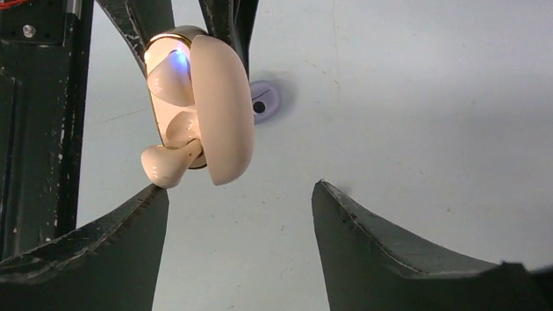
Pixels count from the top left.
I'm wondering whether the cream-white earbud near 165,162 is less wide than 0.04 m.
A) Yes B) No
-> A)
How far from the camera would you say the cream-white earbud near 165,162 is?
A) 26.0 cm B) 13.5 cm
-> B)
